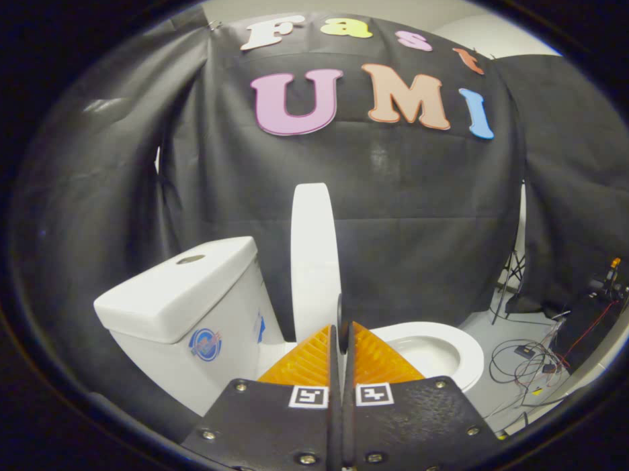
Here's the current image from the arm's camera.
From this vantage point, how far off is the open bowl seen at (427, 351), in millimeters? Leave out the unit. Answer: 435
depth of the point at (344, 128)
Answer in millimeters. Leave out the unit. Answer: 651
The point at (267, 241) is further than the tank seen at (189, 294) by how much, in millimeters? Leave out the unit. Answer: 535
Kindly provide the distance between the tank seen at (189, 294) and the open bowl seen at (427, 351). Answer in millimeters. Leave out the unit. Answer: 554
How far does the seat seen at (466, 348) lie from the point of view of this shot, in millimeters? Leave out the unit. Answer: 336
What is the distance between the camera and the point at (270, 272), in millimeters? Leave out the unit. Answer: 730
